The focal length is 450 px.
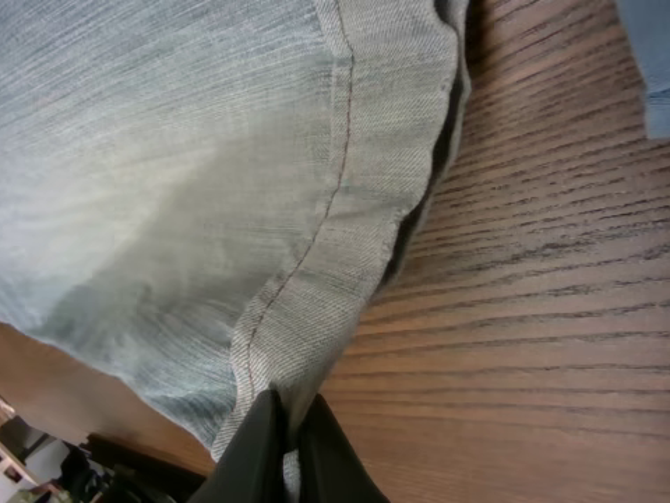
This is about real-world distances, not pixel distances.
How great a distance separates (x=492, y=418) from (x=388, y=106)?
124 millimetres

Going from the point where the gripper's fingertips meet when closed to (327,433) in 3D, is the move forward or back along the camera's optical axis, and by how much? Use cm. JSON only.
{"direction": "back", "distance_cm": 2.2}

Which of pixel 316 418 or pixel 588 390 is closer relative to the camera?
pixel 316 418

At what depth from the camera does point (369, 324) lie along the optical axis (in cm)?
17.9

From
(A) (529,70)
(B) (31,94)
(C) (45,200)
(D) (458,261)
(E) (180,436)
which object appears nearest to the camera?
(A) (529,70)

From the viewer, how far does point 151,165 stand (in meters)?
0.179

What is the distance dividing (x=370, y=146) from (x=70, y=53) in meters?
0.130

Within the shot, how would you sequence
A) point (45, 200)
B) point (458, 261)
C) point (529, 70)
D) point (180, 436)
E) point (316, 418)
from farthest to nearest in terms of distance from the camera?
point (180, 436)
point (45, 200)
point (458, 261)
point (529, 70)
point (316, 418)

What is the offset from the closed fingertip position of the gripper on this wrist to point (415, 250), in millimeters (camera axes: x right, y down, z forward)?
(35, -35, 54)

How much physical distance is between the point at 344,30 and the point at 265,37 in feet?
0.082

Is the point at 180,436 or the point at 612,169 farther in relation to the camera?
the point at 180,436

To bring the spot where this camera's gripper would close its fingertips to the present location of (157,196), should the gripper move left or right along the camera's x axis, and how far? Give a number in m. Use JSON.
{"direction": "left", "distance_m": 0.066}

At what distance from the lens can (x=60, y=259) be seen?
0.884 feet

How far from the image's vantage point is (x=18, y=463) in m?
2.978

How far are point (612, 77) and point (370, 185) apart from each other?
6.0 cm

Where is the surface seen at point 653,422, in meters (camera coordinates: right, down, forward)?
(0.094, 0.051, 0.143)

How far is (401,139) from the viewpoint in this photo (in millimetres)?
121

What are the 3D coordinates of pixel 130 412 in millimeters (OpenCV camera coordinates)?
(-197, 155, 417)

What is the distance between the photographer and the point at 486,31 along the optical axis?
10.4cm

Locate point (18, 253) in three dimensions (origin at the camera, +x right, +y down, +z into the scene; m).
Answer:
(-0.225, 0.002, 0.300)

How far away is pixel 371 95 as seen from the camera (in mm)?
119

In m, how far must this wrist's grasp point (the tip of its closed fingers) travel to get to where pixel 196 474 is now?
0.387

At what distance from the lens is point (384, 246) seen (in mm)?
132

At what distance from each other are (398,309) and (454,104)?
0.078m

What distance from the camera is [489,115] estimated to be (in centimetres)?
11.4

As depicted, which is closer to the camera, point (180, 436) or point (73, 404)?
point (180, 436)
